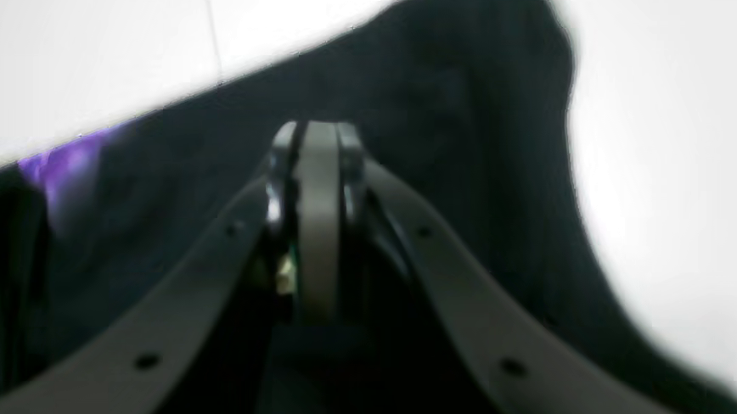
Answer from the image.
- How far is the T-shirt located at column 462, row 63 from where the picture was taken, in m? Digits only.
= 0.193
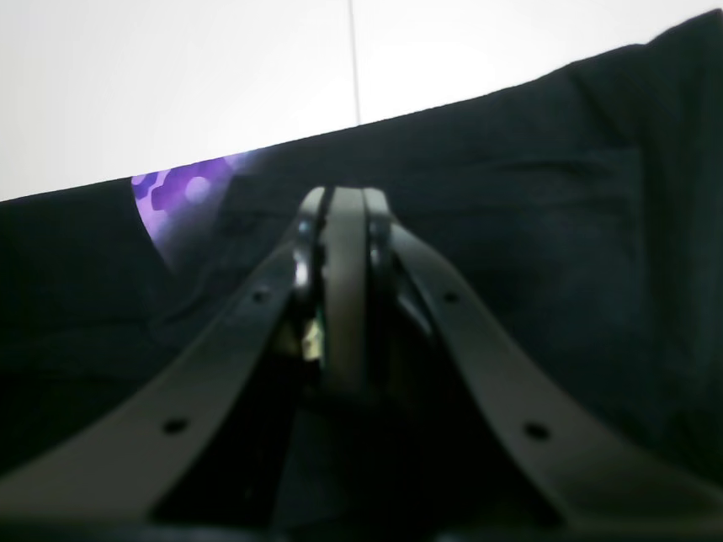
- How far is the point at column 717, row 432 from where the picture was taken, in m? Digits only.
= 0.159
